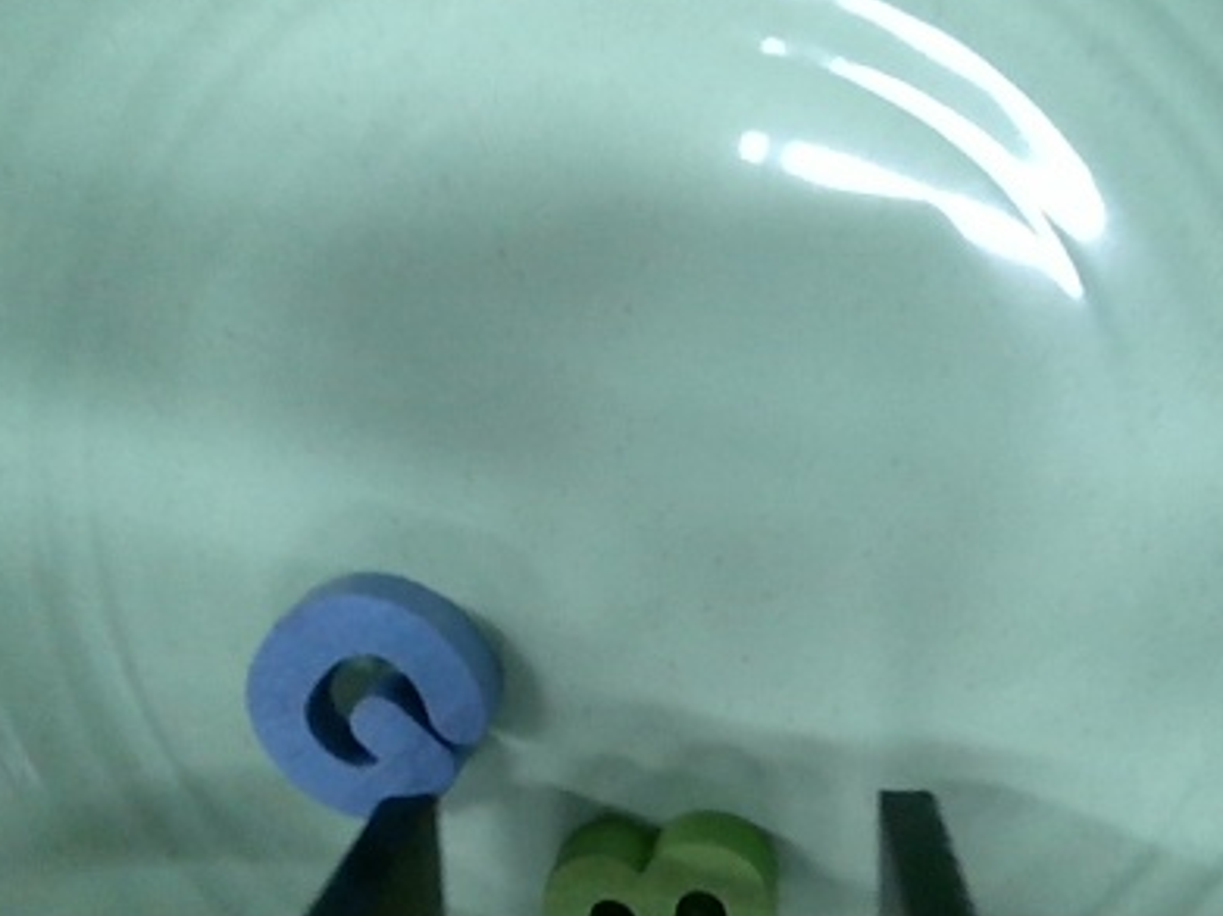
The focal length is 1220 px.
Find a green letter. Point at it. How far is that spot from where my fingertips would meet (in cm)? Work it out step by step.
Where the fingertips would meet: at (656, 849), depth ≈ 16.4 cm
Green letter: at (658, 905), depth ≈ 15.3 cm
Ahead = object depth - fingertip depth = 15.3 - 16.4 = -1.1 cm
Right of the fingertips ≈ 0.1 cm
Down from the fingertips ≈ 0.3 cm
Distance = √(ahead² + right² + down²) = √((-1.1)² + 0.1² + 0.3²) = 1.1 cm
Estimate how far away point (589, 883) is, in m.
0.154
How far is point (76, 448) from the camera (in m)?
0.155
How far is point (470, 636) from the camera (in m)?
0.156
